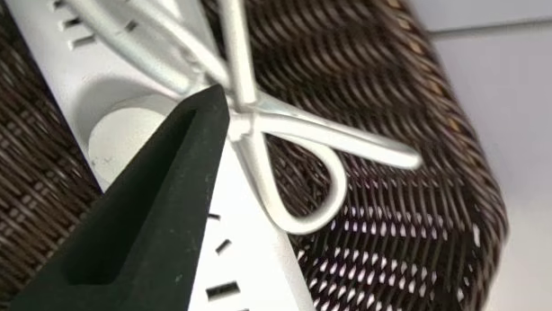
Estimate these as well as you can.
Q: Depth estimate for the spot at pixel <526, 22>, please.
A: The camera is 19.8 cm from the spot at pixel <526, 22>.
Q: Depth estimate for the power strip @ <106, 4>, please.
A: The camera is 18.9 cm from the power strip @ <106, 4>.
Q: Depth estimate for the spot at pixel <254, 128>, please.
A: The camera is 20.1 cm from the spot at pixel <254, 128>.
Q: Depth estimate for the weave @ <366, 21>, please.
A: The camera is 22.7 cm from the weave @ <366, 21>.
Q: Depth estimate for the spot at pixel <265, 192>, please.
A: The camera is 22.5 cm from the spot at pixel <265, 192>.
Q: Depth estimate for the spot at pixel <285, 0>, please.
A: The camera is 24.0 cm from the spot at pixel <285, 0>.
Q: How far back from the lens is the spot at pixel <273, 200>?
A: Roughly 22.8 cm.
